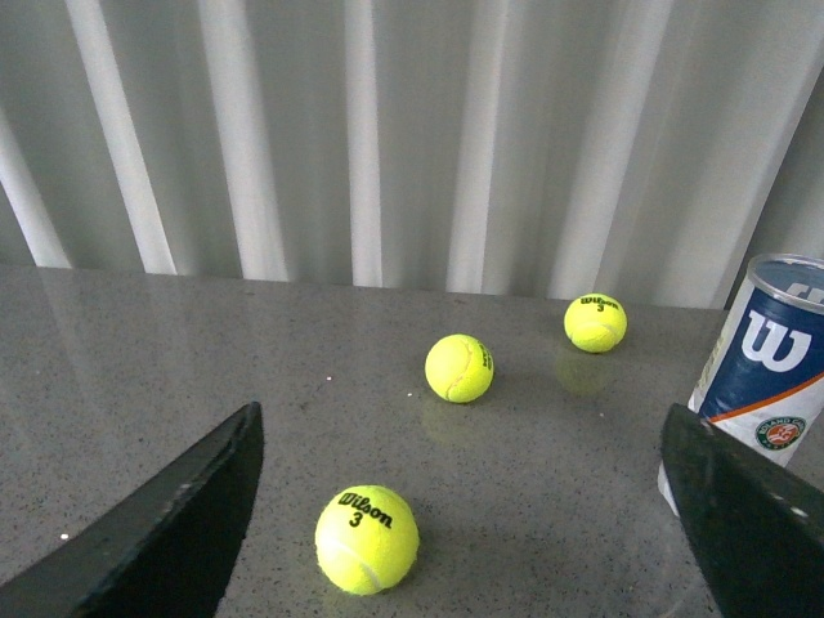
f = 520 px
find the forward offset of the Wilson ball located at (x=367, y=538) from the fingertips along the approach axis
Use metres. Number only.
0.126

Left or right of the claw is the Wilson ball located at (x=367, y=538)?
left

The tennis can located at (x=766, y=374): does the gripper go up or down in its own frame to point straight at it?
down

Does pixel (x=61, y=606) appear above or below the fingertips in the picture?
below

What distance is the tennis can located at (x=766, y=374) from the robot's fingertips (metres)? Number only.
0.299

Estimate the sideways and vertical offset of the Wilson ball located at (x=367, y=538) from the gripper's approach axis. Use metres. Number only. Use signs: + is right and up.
(-0.035, -0.204)

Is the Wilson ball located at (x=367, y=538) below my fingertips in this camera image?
yes

